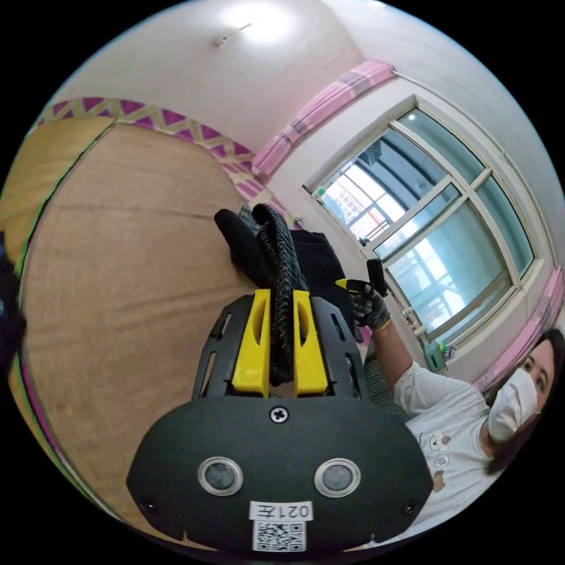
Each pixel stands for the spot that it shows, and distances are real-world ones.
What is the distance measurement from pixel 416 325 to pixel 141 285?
5.423ft

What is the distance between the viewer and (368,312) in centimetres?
35.6

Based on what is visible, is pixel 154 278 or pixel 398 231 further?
pixel 398 231

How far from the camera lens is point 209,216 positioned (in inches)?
21.49

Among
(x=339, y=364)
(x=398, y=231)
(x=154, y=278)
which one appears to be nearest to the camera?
(x=339, y=364)

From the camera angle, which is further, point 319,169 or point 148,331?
point 319,169

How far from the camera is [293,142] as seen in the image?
129.2 centimetres

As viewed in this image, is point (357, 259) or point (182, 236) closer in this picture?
point (182, 236)

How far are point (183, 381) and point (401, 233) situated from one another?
5.191 ft

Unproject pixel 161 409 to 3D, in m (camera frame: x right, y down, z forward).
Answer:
(-0.192, 0.189, 0.170)

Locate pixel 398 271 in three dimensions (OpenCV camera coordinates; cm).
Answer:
(96.1, -13.4, 123.1)

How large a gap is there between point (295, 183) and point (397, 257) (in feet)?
3.746

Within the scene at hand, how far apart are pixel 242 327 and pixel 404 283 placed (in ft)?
5.060

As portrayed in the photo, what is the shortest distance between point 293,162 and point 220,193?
109.5cm

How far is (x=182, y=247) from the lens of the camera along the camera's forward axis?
15.14 inches

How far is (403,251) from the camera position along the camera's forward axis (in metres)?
1.144

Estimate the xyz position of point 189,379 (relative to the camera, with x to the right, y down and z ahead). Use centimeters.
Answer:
(-16.8, 16.0, 23.6)

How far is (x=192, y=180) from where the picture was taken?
0.609m

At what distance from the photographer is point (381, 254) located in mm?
1260

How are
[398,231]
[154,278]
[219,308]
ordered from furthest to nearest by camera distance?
[398,231] > [219,308] > [154,278]

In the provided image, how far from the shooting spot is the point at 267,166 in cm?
144.8

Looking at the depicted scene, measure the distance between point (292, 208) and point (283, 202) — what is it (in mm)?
126

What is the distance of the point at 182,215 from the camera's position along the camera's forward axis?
449mm
